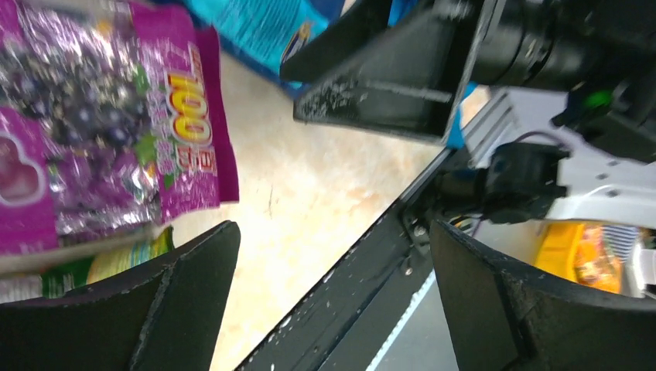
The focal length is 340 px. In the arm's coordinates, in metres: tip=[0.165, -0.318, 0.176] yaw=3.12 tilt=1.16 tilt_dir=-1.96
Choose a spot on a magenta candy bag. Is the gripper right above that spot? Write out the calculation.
Magenta candy bag: at (117, 158)
Where the gripper would land: (206, 232)
Error right in the image ~ -0.074 m
Error up in the image ~ 0.039 m
Image right, in the arm's axes = (cos(yaw), sin(yaw)) = (cos(3.12), sin(3.12)) = (-1.000, 0.022)
Image up, in the arm's axes = (-sin(yaw), cos(yaw)) = (-0.022, -1.000)
Move = error right * image right + error up * image up = -0.074 * (-1.000, 0.022) + 0.039 * (-0.022, -1.000) = (0.073, -0.041) m
Goal = tip + move = (0.165, -0.318) + (0.073, -0.041) = (0.238, -0.359) m
Distance to move = sqrt(0.073**2 + (-0.041)**2) = 0.084 m
Lined up (within 0.02 m)? 0.084 >= 0.02, so no
